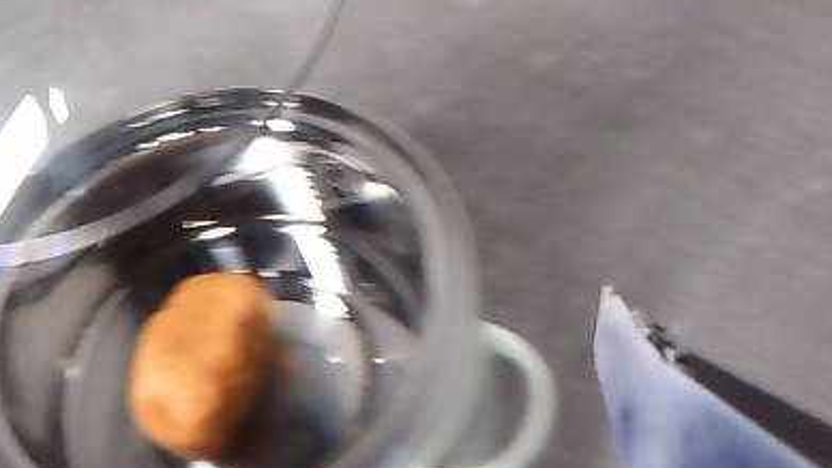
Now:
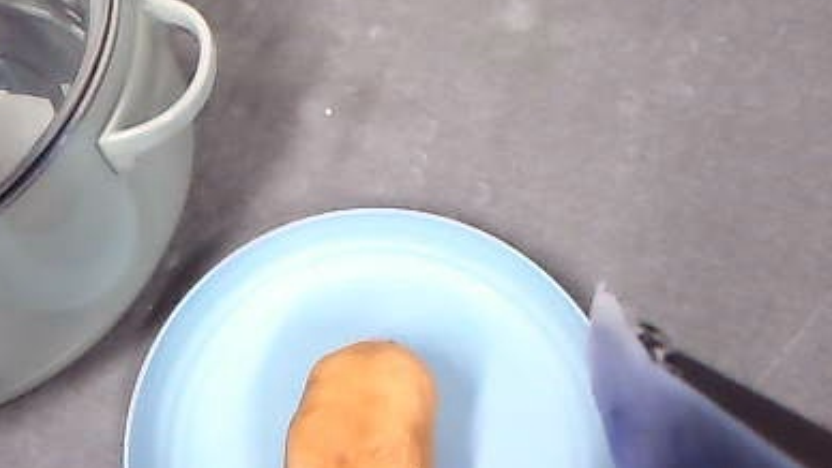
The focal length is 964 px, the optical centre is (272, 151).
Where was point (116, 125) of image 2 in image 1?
[431, 459]
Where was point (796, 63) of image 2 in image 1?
out of view
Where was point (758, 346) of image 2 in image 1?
out of view
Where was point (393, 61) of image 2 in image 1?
hidden
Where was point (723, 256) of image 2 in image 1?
out of view
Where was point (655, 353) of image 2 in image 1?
on the gripper
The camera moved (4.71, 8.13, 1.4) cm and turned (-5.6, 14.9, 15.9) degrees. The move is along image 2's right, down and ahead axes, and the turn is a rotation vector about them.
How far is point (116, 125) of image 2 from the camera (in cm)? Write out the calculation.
Same point in image 1: (431, 459)
Lens distortion: small
Without the rotation = (431, 459) rotated by (5.6, -14.9, -15.9) degrees = (243, 335)
Disparity in y = 335 − 125 = 210 px
Pixels from centre = 335 − 151 = 184 px
Depth = (focal length × move down − pixels from centre × move ahead) ÷ disparity = (964 × 8.13 − 184 × 1.4) ÷ 210 = (7837.32 − 257.6) ÷ 210 = 7579.72 ÷ 210 = 36.1 cm
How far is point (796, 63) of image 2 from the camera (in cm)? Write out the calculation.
Same point in image 1: out of view, so can't triangulate
Estimated depth ≈ 46.3 cm
